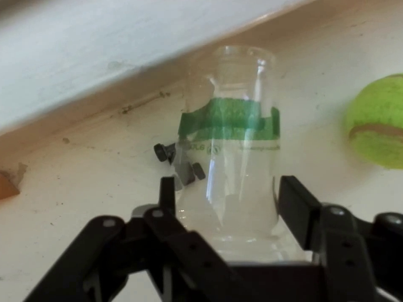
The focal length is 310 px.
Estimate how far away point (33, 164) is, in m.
0.232
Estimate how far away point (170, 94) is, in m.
0.228
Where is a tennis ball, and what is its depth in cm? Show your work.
Location: (394, 122)
Opposite edges: (392, 74), (392, 168)
Apparent span = 168 - 74 = 94 px
Physical span ≈ 5.9 cm
Distance from the camera = focal length * physical span / apparent span = 310 * 5.9 / 94 = 19.5 cm
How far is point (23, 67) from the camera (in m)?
0.154
